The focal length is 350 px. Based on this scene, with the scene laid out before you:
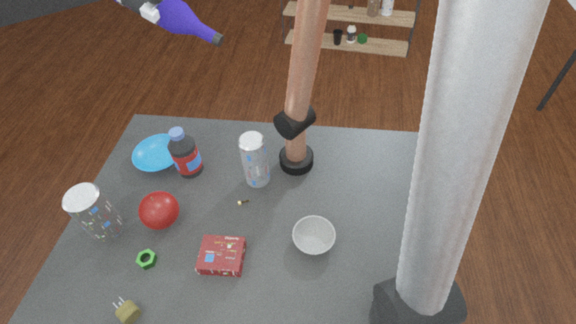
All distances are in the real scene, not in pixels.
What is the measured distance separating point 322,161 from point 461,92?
0.563 m

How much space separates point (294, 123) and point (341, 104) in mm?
1473

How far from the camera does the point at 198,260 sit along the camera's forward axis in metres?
0.652

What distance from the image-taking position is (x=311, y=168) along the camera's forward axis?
807 mm

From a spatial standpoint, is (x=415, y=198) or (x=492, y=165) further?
(x=415, y=198)

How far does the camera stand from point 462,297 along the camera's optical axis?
19.17 inches

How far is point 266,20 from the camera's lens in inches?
108.97

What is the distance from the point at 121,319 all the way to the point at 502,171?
5.793 feet

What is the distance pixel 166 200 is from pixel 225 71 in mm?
1810

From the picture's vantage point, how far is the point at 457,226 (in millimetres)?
358

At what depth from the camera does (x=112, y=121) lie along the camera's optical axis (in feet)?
6.876

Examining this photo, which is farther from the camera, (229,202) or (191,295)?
(229,202)

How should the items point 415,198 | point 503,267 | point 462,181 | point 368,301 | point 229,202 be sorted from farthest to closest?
1. point 503,267
2. point 229,202
3. point 368,301
4. point 415,198
5. point 462,181

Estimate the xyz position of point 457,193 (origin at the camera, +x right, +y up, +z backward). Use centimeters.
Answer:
(15.8, -3.0, -32.8)

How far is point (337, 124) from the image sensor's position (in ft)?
6.529

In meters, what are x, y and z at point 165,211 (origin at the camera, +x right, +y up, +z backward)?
(-0.239, -0.097, -0.686)

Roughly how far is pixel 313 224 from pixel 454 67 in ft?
1.618

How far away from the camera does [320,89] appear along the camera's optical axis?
2193 mm

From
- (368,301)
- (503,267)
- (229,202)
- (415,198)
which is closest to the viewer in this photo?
(415,198)

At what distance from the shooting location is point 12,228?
1653mm

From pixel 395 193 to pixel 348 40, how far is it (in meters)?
1.961

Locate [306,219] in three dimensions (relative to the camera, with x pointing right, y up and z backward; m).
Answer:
(0.037, -0.115, -0.702)
